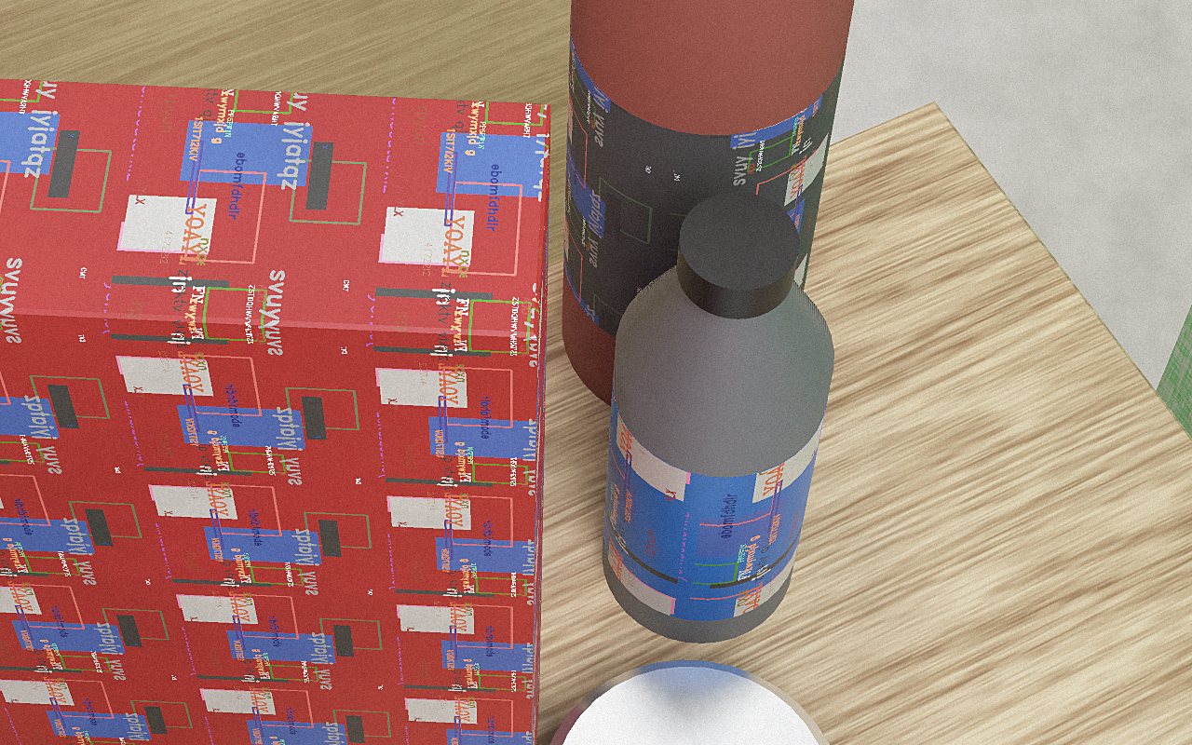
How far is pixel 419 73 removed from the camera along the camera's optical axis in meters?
1.134

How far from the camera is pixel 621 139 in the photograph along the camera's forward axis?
67.1 cm

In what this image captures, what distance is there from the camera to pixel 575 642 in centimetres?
74.1

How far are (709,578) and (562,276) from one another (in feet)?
0.479

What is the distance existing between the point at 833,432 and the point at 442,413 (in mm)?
310

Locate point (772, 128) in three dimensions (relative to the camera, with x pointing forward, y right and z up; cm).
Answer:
(65.9, 4.7, 6.5)

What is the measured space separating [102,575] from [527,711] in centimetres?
11.5

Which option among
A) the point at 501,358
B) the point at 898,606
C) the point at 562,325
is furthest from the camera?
the point at 562,325

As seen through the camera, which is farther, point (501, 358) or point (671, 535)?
point (671, 535)

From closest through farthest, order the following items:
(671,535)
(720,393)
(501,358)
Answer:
1. (501,358)
2. (720,393)
3. (671,535)

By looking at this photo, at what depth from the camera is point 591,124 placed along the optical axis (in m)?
0.679

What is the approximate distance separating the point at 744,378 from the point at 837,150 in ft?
0.749

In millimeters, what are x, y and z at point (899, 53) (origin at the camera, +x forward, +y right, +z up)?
(2037, 250, 263)

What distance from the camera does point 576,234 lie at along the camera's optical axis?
0.732 meters

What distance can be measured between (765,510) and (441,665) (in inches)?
5.01

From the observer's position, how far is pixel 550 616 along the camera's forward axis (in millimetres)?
746

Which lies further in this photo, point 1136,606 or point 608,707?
point 1136,606

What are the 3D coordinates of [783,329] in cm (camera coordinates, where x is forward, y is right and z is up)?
(63.2, 4.8, 1.1)

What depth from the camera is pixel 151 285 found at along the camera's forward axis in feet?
1.544

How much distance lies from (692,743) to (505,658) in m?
0.118

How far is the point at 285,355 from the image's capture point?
1.561 ft

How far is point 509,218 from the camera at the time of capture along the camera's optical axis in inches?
18.95
